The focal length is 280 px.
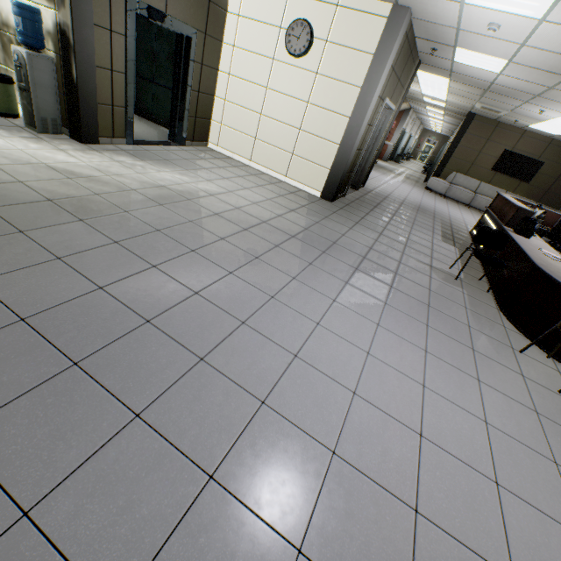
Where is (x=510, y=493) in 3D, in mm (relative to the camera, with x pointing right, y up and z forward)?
(1448, -1337, 1765)

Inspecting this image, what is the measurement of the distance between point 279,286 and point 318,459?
1.64 metres

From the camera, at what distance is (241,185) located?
5.31 metres

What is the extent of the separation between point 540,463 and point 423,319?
150 centimetres

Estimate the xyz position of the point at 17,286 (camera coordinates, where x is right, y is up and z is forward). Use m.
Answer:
(-1.81, -0.04, 1.94)

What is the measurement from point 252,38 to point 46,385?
696cm

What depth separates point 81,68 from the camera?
4.10 m

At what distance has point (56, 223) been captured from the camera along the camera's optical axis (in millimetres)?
2652

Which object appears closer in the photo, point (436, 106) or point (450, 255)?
point (450, 255)

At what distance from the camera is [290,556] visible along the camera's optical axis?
1.21 meters

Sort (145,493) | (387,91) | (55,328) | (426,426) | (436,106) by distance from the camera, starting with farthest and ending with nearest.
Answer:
(436,106)
(387,91)
(426,426)
(55,328)
(145,493)

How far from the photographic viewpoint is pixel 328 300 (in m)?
2.96

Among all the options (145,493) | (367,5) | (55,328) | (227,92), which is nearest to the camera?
(145,493)

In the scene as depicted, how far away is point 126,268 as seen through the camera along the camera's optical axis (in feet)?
7.93

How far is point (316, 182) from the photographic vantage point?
621 centimetres

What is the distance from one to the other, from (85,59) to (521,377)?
6866 millimetres

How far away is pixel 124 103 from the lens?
16.0ft

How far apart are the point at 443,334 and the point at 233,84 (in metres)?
6.52

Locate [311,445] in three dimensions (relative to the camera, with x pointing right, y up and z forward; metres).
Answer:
(0.18, -0.96, 1.64)

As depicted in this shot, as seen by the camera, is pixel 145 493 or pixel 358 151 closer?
pixel 145 493

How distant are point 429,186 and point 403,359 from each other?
42.1 ft

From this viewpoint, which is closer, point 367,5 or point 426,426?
point 426,426

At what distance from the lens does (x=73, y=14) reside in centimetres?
373
